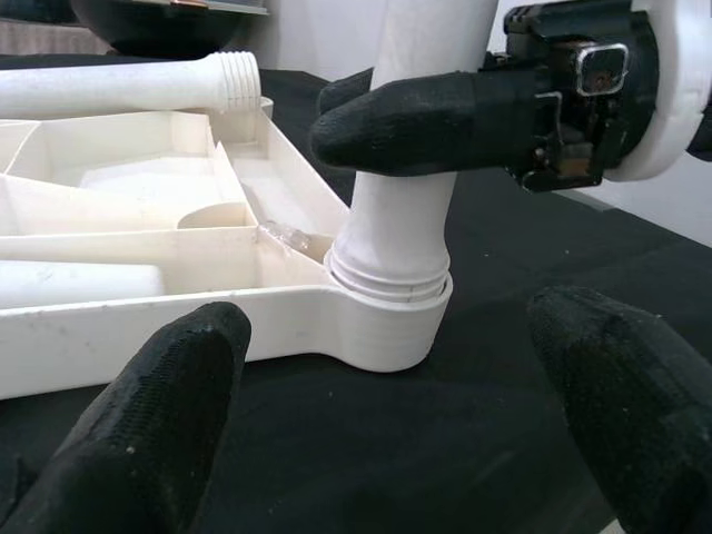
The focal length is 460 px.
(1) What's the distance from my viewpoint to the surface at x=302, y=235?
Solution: 21.0 centimeters.
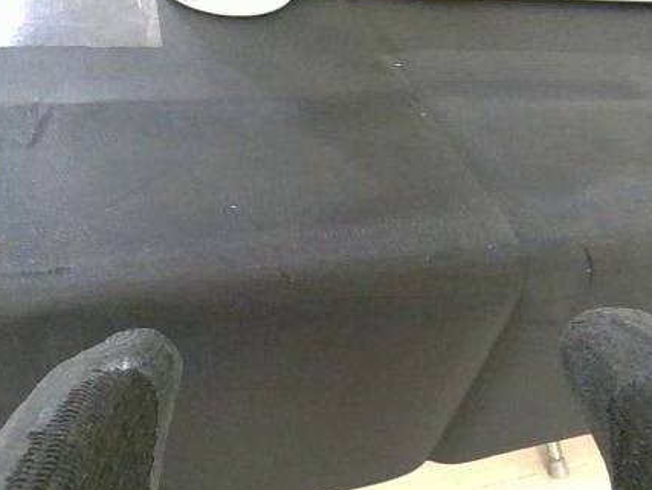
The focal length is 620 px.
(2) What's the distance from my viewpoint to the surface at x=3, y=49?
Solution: 27.1 centimeters.
